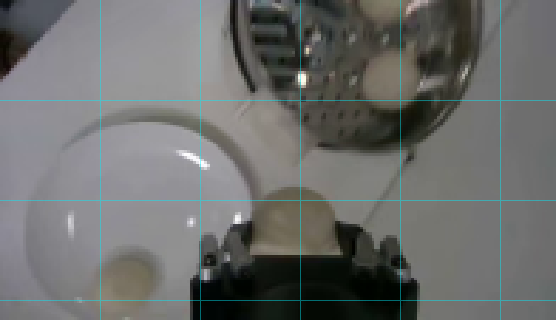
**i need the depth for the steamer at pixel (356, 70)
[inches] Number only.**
14.5

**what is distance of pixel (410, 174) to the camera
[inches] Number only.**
23.3

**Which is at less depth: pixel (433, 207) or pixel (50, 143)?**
pixel (50, 143)

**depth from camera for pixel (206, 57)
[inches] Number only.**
17.6

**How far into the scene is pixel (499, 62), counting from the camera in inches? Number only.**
24.7

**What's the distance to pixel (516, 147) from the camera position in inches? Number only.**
26.9

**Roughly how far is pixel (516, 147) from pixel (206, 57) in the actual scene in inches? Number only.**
29.1

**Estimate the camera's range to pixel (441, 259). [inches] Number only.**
25.5

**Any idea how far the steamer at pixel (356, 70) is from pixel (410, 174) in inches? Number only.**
12.4

